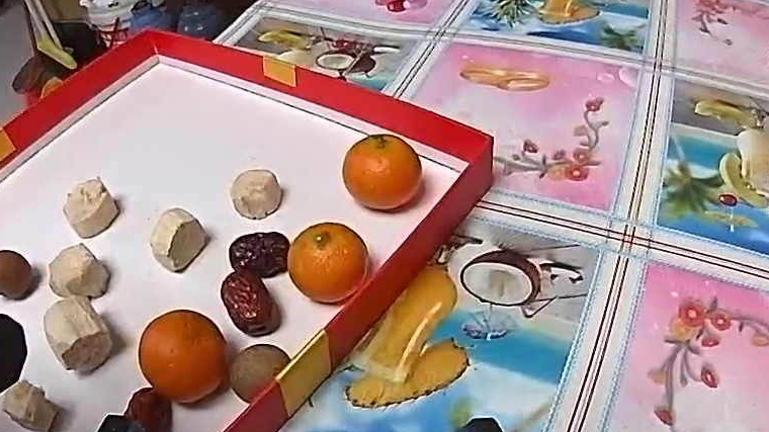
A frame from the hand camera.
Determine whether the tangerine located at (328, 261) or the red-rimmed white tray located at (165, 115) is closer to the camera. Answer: The tangerine.
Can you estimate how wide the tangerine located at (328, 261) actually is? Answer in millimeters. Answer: 31 millimeters.
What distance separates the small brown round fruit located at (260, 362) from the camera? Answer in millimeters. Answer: 221 millimeters.
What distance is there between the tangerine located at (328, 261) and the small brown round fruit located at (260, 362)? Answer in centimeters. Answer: 4.8 centimeters.
